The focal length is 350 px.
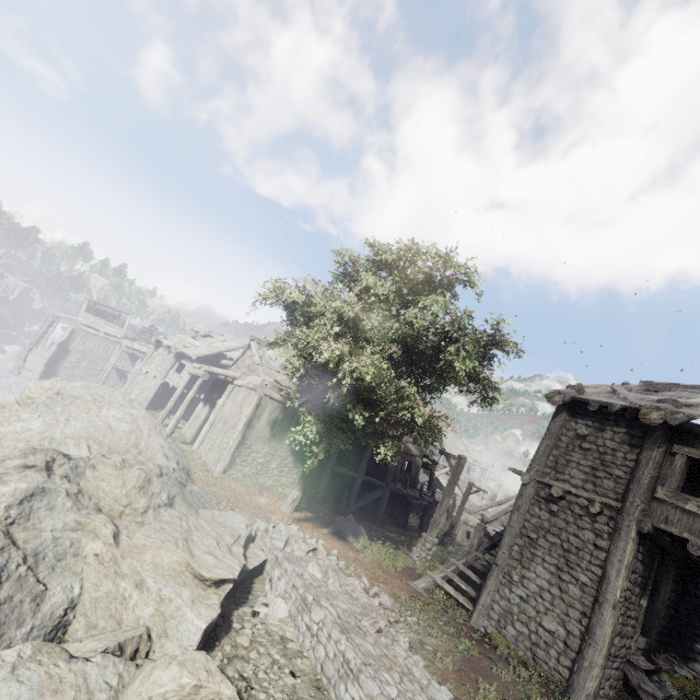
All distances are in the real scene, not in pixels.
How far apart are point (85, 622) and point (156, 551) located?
1.41 m

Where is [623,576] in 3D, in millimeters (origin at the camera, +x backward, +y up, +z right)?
(-8633, -5598, 6758)

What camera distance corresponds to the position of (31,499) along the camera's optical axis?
7004 mm

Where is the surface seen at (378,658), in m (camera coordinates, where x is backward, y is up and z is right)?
(-6.82, -6.02, 0.56)

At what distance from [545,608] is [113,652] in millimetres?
10026

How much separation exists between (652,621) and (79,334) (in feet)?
167

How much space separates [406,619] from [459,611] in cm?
218

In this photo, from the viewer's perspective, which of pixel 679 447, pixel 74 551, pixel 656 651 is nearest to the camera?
pixel 74 551

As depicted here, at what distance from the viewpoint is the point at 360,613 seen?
8203 mm

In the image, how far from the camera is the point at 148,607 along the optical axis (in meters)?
6.14

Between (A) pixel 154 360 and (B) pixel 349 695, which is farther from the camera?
(A) pixel 154 360

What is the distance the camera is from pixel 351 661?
20.5ft

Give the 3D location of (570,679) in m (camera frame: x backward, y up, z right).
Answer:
(-8.32, -7.84, 5.24)

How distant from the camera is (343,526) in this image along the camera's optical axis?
15727 mm

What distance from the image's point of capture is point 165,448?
1570cm

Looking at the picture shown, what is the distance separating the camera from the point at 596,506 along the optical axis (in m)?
9.62

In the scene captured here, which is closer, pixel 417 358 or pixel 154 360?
pixel 417 358

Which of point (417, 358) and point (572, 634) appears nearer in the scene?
point (572, 634)

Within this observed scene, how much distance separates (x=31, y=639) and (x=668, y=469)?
14130mm

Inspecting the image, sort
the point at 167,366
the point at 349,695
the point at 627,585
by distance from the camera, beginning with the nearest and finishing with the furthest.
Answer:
the point at 349,695
the point at 627,585
the point at 167,366

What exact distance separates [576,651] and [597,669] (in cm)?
48

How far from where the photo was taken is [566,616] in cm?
903

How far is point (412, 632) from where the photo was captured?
29.5ft
